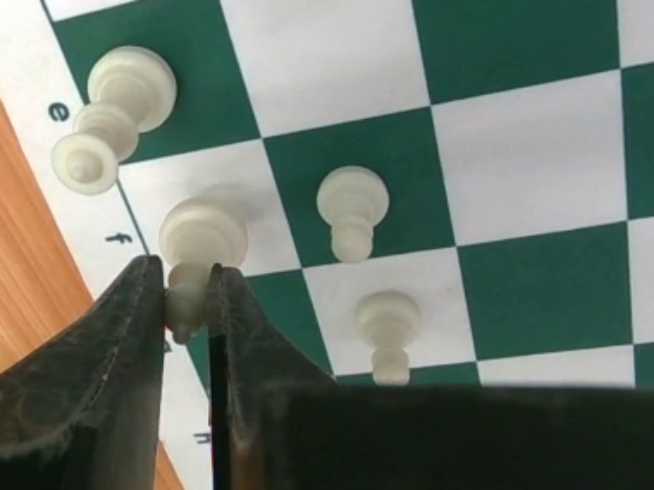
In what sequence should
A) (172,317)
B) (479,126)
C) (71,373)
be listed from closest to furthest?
(71,373)
(172,317)
(479,126)

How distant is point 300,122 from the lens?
0.16 meters

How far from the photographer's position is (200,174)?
0.17 metres

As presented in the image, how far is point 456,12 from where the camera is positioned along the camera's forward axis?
147 millimetres

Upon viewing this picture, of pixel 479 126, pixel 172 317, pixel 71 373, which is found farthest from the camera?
pixel 479 126

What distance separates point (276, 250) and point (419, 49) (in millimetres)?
60

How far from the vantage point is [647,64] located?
0.15 m

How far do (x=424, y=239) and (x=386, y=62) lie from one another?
46 mm

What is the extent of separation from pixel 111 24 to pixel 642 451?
0.460ft

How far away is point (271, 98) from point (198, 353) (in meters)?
0.08

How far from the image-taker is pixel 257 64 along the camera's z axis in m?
0.15

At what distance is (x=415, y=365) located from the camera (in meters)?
0.20

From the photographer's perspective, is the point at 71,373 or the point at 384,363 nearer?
the point at 71,373

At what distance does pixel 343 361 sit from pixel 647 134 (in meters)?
0.09

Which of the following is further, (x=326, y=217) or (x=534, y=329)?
(x=534, y=329)

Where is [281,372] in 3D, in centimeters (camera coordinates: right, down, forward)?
(-0.6, 1.5, 8.9)

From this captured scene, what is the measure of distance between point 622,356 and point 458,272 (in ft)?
0.16

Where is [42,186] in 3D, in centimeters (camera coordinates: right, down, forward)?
(-7.0, -1.4, 17.4)

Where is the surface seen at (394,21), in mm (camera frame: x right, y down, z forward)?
(13, -45, 149)

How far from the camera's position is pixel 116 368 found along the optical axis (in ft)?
0.29

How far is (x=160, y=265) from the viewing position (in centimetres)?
14.3

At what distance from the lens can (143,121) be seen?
152 millimetres
